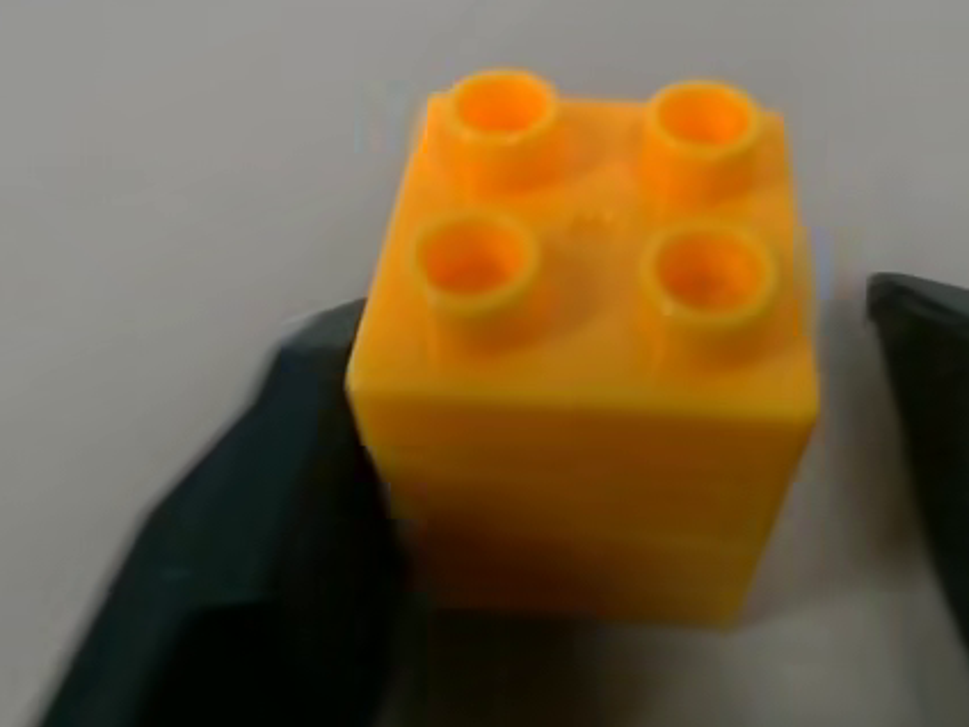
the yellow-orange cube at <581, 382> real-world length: 1.8 in
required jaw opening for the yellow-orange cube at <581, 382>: 1.3 in
